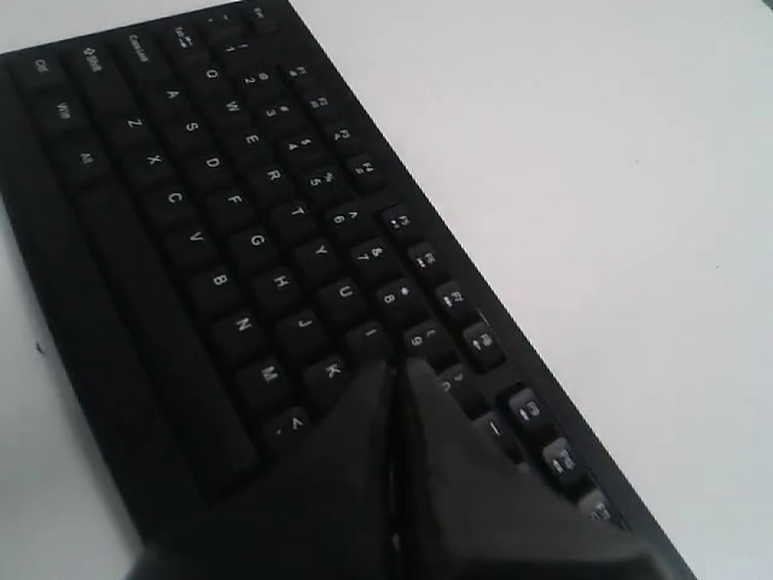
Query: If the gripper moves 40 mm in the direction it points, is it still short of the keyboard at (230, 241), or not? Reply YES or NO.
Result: YES.
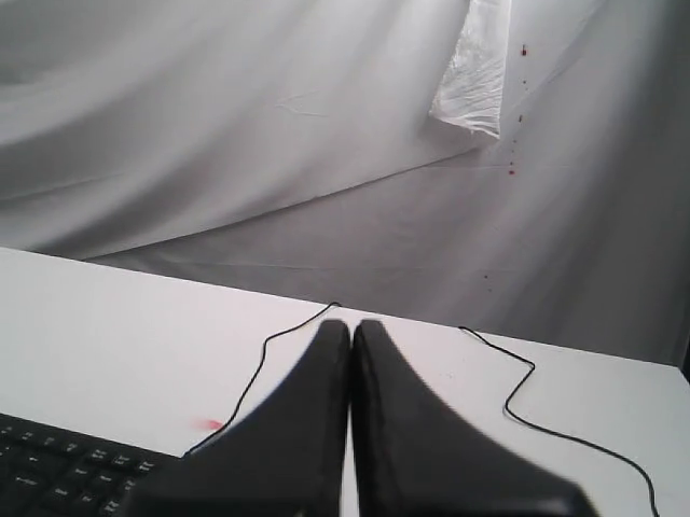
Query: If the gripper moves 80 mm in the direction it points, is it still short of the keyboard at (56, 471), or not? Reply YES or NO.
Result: YES.
